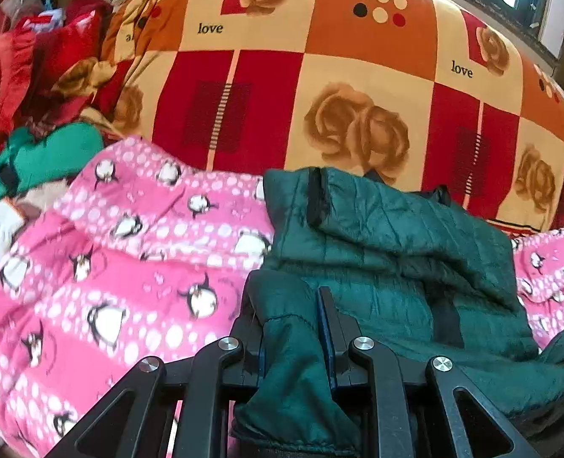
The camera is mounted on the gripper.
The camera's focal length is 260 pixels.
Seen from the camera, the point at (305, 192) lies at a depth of 34 cm.
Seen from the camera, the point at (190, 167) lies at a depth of 45 cm.
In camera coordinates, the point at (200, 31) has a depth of 40 cm.
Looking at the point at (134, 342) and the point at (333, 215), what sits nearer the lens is the point at (134, 342).
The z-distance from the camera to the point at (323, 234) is 30 cm.
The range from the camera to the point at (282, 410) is 7 cm.
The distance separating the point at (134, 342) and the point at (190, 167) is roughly 33 cm.
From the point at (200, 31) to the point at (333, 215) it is 46 cm.
